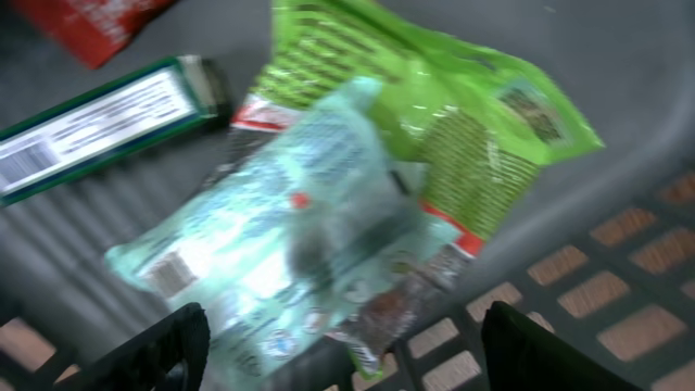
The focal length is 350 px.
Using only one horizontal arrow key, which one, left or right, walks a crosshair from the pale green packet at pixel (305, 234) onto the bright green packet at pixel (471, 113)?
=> right
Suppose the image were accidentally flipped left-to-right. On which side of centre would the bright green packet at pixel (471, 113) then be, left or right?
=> left
